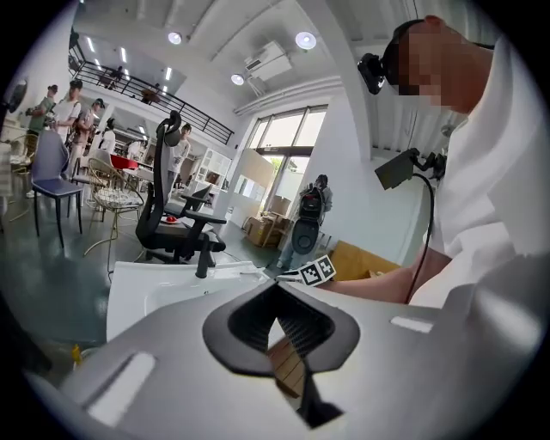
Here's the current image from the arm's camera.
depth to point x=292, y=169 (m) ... 3.6
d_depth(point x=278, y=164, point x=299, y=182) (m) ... 0.5
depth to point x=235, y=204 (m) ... 3.1
